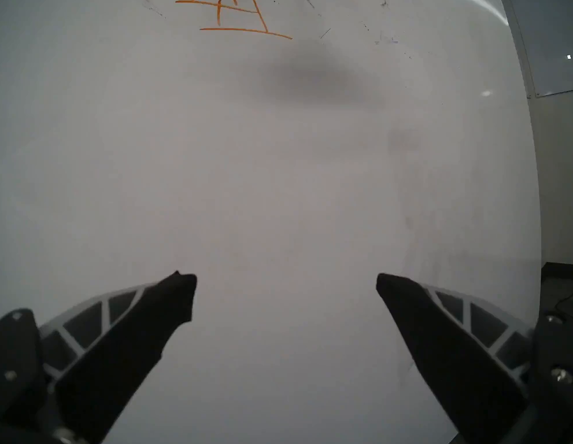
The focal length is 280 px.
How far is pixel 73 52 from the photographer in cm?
19.7

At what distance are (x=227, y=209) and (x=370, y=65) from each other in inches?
11.34

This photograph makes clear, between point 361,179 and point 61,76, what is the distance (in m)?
0.334

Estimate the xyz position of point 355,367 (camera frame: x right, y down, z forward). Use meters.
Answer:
(0.088, 0.188, 0.356)

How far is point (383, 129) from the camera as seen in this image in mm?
381

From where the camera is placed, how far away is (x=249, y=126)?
280mm

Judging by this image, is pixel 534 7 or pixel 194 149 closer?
pixel 194 149

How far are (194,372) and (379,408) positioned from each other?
28.2cm

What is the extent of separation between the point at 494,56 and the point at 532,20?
1.543 metres

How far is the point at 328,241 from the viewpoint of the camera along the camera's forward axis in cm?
33.3

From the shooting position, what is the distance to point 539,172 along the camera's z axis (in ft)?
5.266

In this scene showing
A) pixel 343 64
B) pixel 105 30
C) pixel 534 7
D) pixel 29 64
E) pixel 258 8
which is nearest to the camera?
pixel 29 64

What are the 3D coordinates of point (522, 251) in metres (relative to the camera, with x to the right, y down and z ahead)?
(0.611, 0.084, 0.656)

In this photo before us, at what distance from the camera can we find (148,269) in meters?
0.236

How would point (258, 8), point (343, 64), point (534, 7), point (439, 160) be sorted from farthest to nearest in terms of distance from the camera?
point (534, 7)
point (439, 160)
point (343, 64)
point (258, 8)

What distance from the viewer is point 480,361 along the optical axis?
0.206 ft

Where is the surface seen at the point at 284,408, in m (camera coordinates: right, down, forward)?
(-0.002, 0.208, 0.303)

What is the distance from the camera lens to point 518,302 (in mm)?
660

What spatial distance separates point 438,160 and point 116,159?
46.0 centimetres

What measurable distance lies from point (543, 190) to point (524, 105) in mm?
1372

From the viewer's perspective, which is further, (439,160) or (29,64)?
(439,160)

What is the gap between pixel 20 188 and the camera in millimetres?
184
